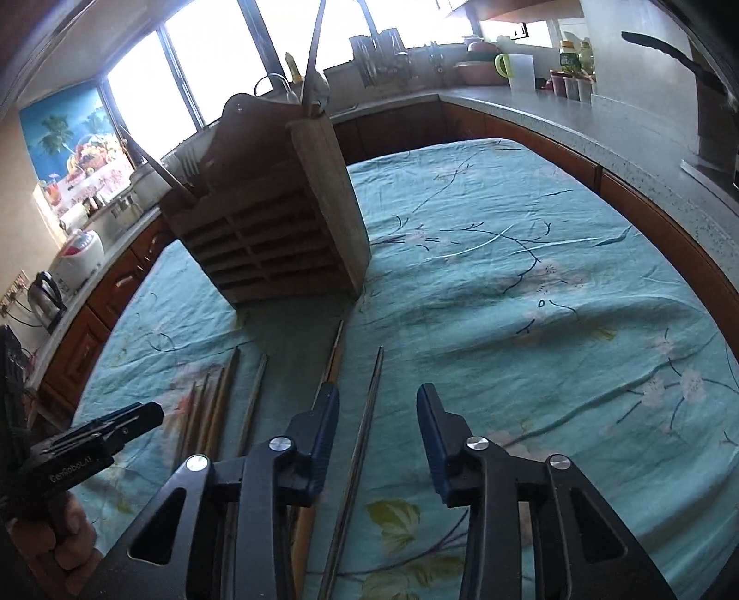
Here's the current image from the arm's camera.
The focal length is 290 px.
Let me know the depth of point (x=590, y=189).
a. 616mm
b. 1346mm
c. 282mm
c.
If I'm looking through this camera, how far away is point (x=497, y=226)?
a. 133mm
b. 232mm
b.
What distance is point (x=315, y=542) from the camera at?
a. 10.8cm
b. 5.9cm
a.
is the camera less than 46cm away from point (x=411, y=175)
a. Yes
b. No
a.
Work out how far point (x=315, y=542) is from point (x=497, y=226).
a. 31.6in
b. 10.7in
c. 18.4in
b.
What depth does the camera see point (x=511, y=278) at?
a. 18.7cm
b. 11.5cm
a.
